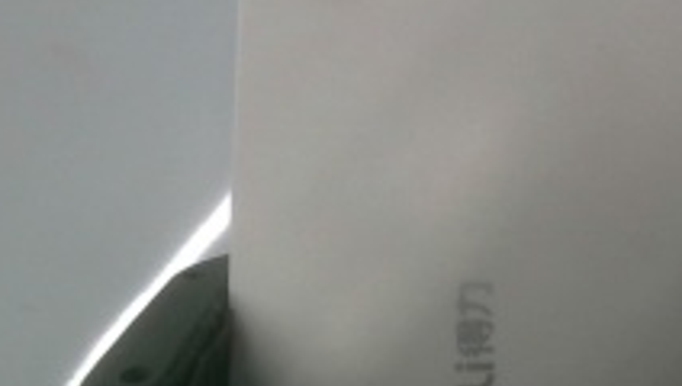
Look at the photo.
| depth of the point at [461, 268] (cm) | 8.7 |
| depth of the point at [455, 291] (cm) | 8.7 |
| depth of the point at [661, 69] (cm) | 9.2 |
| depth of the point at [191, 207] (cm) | 11.2 |
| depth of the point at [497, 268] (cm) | 8.7 |
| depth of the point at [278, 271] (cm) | 8.9 |
